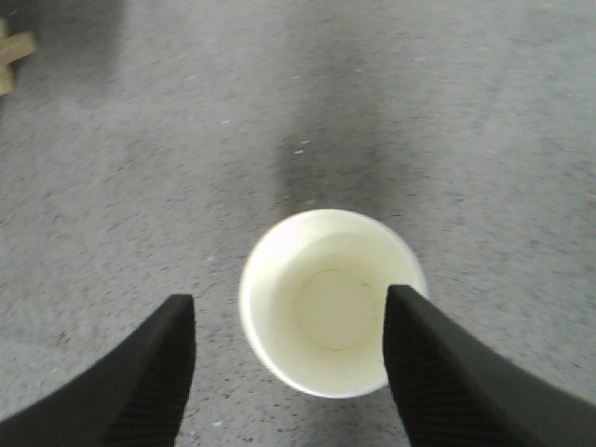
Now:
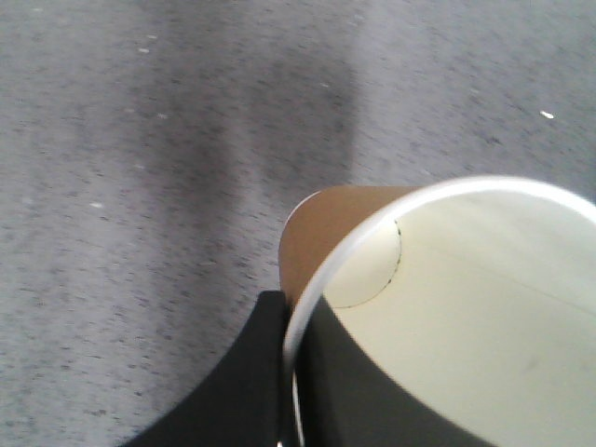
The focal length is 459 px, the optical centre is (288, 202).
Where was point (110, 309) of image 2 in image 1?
hidden
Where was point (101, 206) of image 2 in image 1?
hidden
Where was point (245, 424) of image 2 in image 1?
on the gripper
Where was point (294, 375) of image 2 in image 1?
on the gripper
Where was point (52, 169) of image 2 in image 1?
[232, 234]
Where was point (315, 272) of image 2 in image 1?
moved
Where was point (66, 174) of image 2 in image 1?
[241, 239]
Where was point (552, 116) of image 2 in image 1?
out of view
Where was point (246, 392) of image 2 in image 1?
on the gripper
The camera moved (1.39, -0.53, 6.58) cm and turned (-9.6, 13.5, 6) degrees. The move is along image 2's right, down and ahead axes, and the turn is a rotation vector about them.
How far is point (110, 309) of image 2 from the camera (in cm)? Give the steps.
Match in image 1: hidden, so can't triangulate
Estimated depth: about 27.7 cm
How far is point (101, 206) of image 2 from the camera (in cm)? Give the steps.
Match in image 1: hidden, so can't triangulate
Estimated depth: about 28.5 cm
